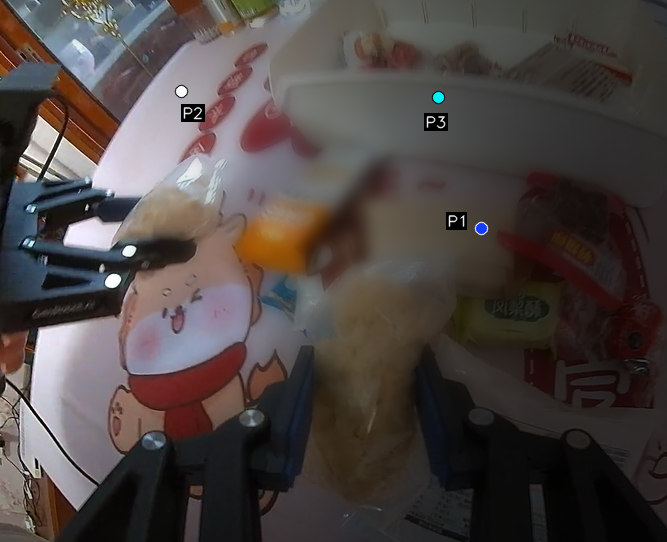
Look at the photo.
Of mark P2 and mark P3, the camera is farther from mark P2.
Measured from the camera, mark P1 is 17 cm away.
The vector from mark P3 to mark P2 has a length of 45 cm.
